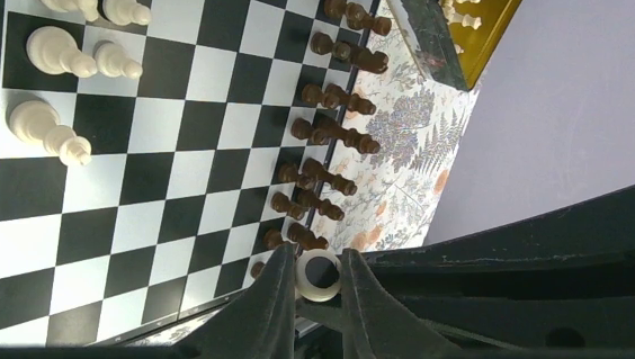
The point at x=316, y=156 further away than the point at x=73, y=331? (yes/no)

yes

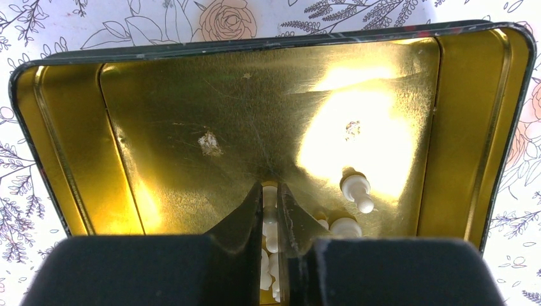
The point at x=382, y=229 further away than the point at x=75, y=195? (yes/no)

yes

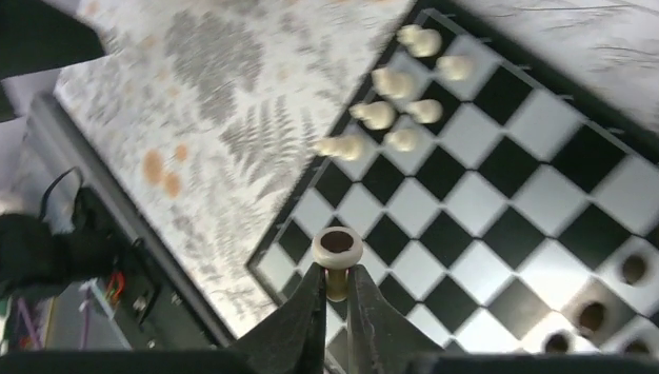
The point at x=388, y=231 further away than the point at x=152, y=73? (yes/no)

no

